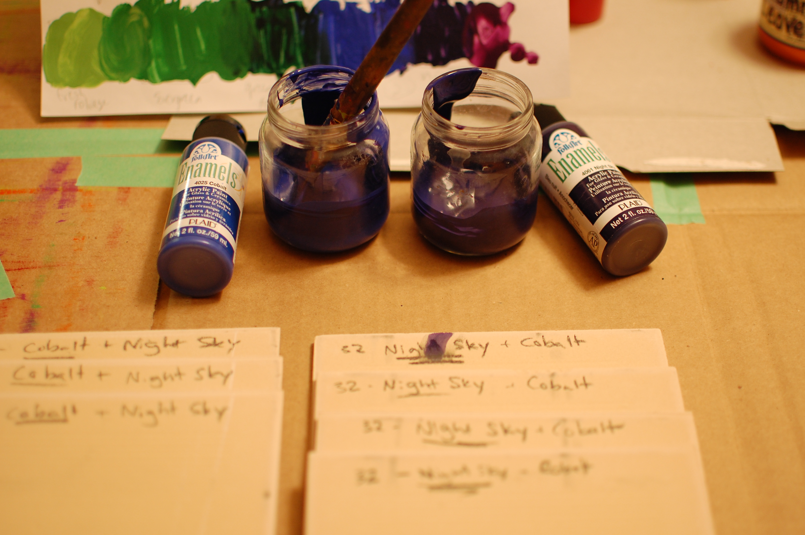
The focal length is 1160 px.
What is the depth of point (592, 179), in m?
0.556
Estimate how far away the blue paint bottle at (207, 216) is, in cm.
56.4
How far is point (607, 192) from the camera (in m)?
0.556
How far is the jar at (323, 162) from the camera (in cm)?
55.5
